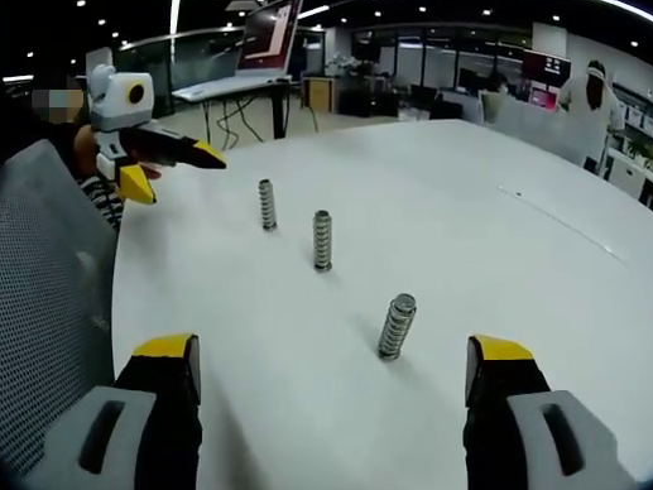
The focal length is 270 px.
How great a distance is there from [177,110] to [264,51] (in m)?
4.832

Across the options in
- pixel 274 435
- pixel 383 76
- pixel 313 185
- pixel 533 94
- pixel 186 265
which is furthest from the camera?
pixel 383 76

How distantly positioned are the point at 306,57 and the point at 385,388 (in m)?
5.940

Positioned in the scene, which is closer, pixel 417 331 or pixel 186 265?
pixel 417 331

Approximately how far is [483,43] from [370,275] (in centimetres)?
509.8

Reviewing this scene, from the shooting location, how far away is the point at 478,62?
126.32 inches

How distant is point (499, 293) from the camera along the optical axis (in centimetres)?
21.3

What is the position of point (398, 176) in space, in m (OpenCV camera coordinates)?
(0.121, -0.114, 0.428)

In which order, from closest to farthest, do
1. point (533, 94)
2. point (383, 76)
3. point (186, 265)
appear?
point (186, 265)
point (533, 94)
point (383, 76)

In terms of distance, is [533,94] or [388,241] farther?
[533,94]

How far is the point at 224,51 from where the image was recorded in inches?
148.67

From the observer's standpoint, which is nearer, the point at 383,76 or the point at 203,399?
the point at 203,399

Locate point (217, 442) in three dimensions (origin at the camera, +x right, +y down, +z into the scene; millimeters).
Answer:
(-64, 121, 119)

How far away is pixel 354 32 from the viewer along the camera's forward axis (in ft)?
14.539

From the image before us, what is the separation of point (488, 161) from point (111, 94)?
2.311 feet

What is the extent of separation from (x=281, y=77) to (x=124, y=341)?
24.22 inches

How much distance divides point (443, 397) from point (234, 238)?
0.254 metres

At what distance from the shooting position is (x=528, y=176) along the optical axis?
1.554ft

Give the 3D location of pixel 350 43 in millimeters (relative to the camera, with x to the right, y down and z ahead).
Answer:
(532, -4253, 4510)

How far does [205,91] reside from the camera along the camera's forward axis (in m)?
0.496

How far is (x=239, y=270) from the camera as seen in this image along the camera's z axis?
0.803 feet

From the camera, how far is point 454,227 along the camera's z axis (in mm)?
303

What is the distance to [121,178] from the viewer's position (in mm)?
170
